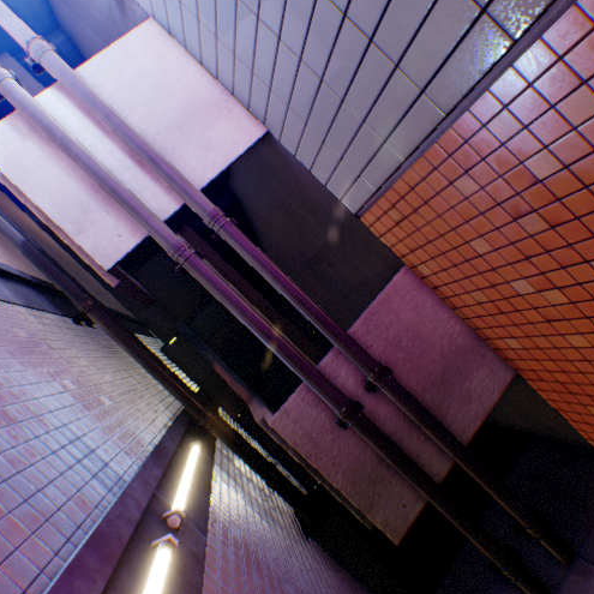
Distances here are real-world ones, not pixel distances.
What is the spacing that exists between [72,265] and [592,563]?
1263 cm

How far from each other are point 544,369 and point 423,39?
393 centimetres

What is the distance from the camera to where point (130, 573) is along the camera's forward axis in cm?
200

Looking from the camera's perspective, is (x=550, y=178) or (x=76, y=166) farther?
(x=76, y=166)

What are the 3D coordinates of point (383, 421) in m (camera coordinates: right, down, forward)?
(1.06, 1.52, 4.71)

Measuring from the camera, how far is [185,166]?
472 centimetres

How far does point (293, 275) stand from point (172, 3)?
577 centimetres

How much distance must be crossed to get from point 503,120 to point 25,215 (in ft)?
47.5

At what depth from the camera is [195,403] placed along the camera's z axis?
5.84 m

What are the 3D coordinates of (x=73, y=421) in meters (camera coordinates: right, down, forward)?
(-1.69, 0.94, 2.96)

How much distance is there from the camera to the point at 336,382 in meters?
4.67

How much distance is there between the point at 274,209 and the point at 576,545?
6267 millimetres

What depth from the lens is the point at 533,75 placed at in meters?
2.29

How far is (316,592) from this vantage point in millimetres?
4124

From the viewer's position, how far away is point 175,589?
2.18 m

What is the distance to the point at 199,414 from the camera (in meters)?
5.83

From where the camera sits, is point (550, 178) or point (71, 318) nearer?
point (550, 178)

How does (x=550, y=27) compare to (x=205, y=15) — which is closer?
(x=550, y=27)

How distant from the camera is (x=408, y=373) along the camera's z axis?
191 inches

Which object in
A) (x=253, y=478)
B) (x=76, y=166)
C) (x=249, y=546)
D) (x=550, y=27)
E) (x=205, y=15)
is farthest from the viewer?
(x=253, y=478)

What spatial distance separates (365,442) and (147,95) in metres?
5.04

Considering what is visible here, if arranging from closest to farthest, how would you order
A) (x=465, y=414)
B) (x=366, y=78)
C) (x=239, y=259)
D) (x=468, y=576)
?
(x=366, y=78) < (x=465, y=414) < (x=468, y=576) < (x=239, y=259)

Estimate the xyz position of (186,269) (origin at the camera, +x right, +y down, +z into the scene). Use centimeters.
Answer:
(-120, -31, 420)
